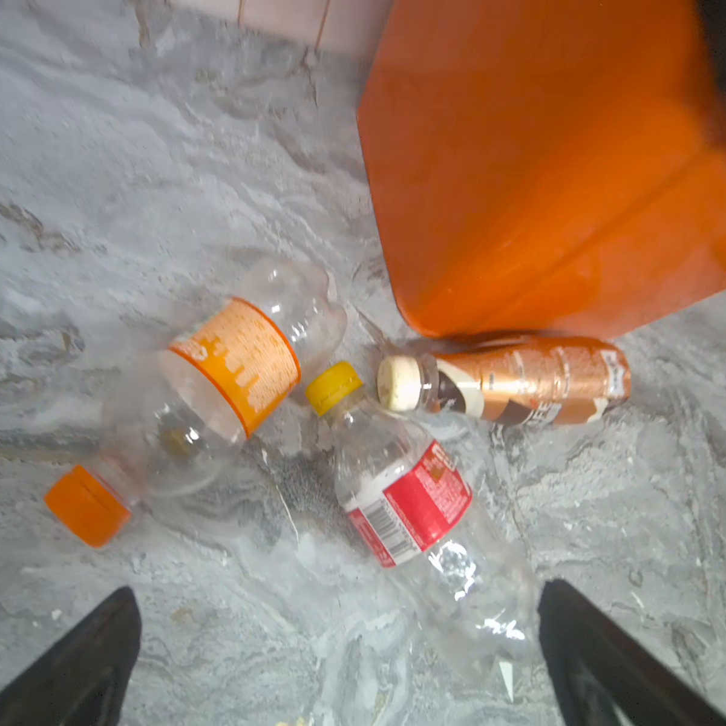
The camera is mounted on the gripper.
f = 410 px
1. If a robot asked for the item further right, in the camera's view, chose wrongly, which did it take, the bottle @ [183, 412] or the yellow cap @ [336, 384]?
the bottle
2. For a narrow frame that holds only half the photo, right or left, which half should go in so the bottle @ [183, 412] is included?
left
